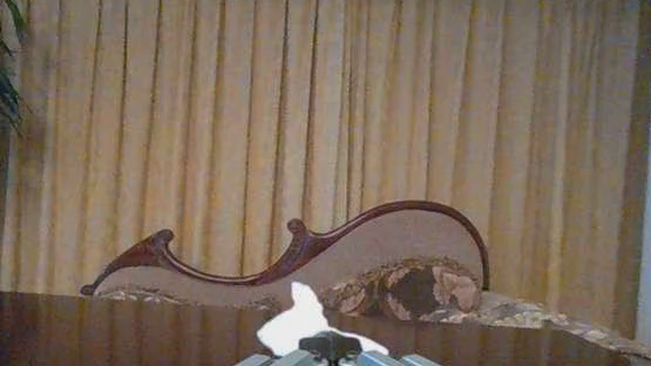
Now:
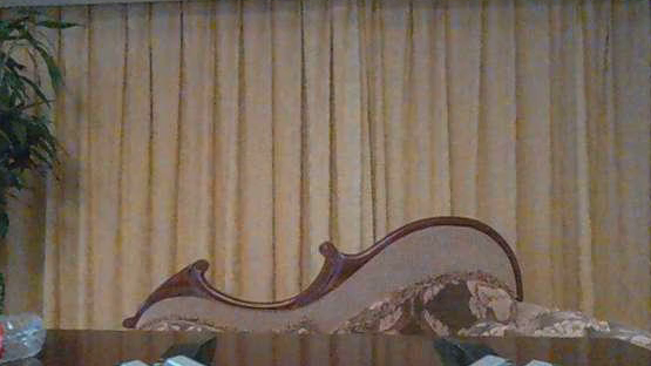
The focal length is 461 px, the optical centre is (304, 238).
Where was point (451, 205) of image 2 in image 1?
[425, 190]
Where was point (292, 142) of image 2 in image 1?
[269, 115]
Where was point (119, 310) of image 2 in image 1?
[80, 276]
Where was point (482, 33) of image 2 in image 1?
[471, 16]
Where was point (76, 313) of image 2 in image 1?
[36, 277]
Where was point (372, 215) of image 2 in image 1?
[346, 195]
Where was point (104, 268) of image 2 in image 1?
[68, 232]
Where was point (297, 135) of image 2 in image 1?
[275, 108]
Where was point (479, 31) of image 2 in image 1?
[467, 13]
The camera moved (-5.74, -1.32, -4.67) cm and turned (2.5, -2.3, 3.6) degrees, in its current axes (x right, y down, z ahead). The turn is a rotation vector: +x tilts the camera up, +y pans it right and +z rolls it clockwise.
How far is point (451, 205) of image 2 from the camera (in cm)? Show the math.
In image 1: (425, 190)
Lens distortion: small
Corrected for the turn = (425, 190) rotated by (-2.5, 2.3, -3.6) degrees = (442, 202)
Disparity in x = 442 - 451 = -9 px, too small to triangulate
Depth by eye: about 248.7 cm
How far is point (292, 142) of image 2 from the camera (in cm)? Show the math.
In image 1: (269, 115)
Lens distortion: small
Corrected for the turn = (269, 115) rotated by (-2.5, 2.3, -3.6) degrees = (281, 138)
Disparity in x = 281 - 292 = -11 px
Pixels from centre = 281 - 304 = -23 px
Depth = (focal length * move right - pixels from centre * move ahead) / disparity = (461 * (-5.74) - (-23) * (-4.67)) / (-11) = (-2646.14 - 107.41) / (-11) = -2753.55 / (-11) = 250.3 cm
